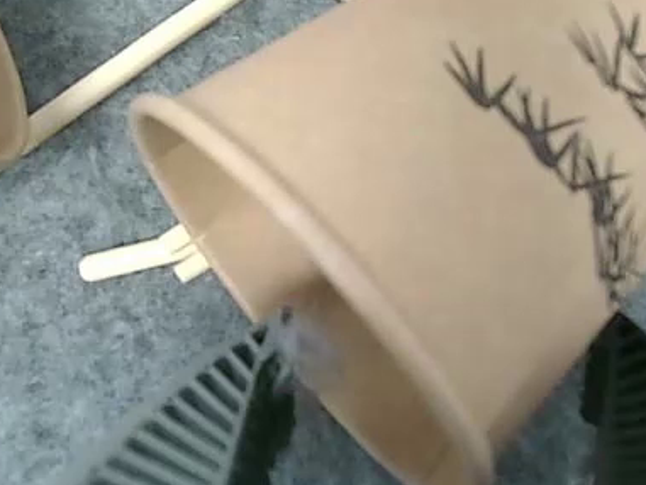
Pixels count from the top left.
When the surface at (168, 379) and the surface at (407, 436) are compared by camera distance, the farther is the surface at (168, 379).
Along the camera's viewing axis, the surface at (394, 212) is 8 cm out.
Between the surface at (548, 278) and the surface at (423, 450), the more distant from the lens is the surface at (423, 450).
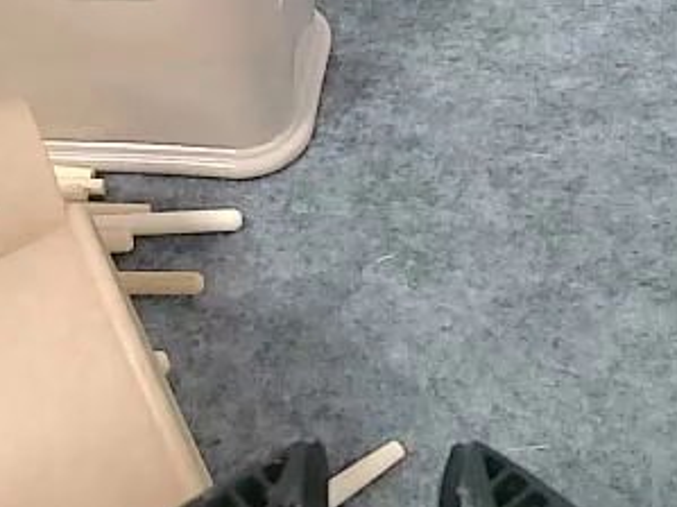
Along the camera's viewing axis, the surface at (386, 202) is 26 cm out.
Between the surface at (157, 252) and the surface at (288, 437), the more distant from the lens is the surface at (157, 252).
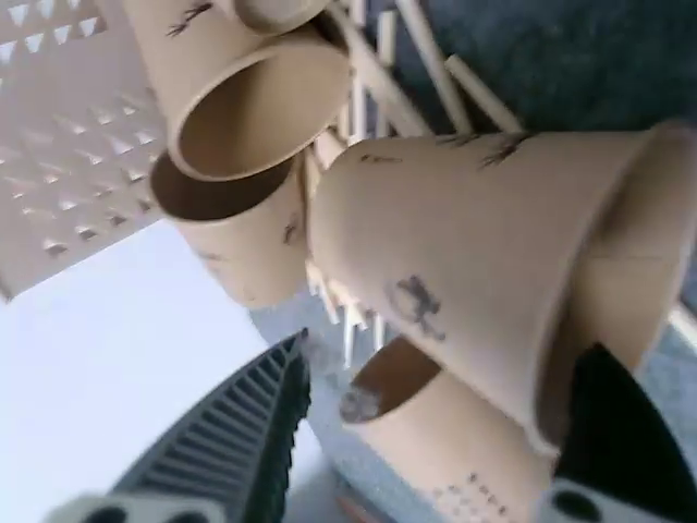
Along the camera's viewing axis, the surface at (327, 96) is 21 cm out.
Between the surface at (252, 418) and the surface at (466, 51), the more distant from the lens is the surface at (466, 51).
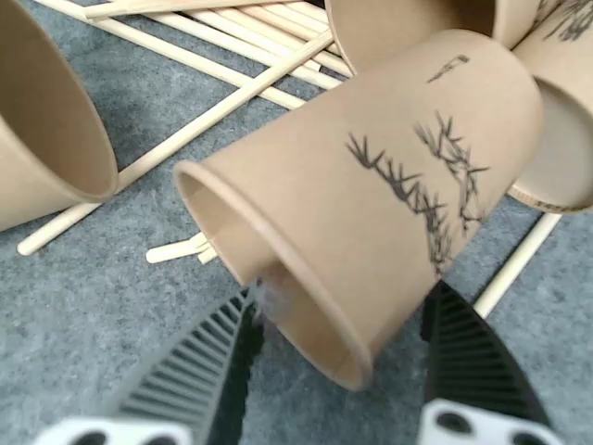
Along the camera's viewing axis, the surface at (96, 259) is 15 cm out.
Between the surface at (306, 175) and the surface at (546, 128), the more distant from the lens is the surface at (546, 128).
